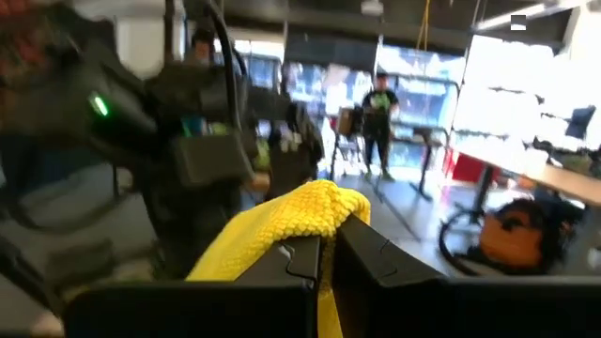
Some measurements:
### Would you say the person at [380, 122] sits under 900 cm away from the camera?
yes

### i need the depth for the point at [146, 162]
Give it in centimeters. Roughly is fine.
22 cm

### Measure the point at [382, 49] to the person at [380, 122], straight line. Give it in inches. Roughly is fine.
42 in

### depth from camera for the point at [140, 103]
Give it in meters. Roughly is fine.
0.22 m

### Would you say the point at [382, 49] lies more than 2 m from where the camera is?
yes

